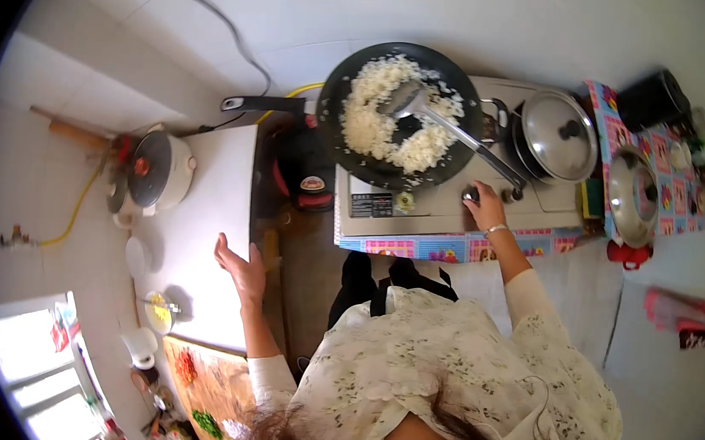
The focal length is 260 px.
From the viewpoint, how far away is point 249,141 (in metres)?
0.70

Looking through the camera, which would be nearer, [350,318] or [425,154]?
[350,318]

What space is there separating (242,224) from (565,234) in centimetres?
97.6

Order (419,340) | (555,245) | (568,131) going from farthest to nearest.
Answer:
(555,245)
(568,131)
(419,340)

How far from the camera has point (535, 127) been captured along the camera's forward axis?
49.1 cm

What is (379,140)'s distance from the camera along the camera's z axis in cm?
54.1

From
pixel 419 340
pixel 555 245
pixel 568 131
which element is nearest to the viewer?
pixel 419 340

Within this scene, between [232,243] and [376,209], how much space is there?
0.41 metres

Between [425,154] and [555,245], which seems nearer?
[425,154]

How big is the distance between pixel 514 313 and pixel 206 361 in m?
0.86

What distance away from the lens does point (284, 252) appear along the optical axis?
50.12 inches

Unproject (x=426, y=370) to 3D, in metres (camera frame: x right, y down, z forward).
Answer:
(0.066, 0.141, 0.209)

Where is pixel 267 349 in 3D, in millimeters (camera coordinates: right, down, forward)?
(-150, 224, 401)

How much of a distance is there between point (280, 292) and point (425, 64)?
1.13 meters

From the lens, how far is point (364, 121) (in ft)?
1.74

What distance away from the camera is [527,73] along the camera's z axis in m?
0.62

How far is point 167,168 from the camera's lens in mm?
590

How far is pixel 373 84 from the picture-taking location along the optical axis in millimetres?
519

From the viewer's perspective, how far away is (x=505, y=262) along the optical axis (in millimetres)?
425

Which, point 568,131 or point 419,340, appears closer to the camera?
point 419,340

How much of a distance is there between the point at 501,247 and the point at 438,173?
7.72 inches

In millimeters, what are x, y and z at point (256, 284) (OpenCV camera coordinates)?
(-167, 111, 425)

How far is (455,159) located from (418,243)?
0.947 feet
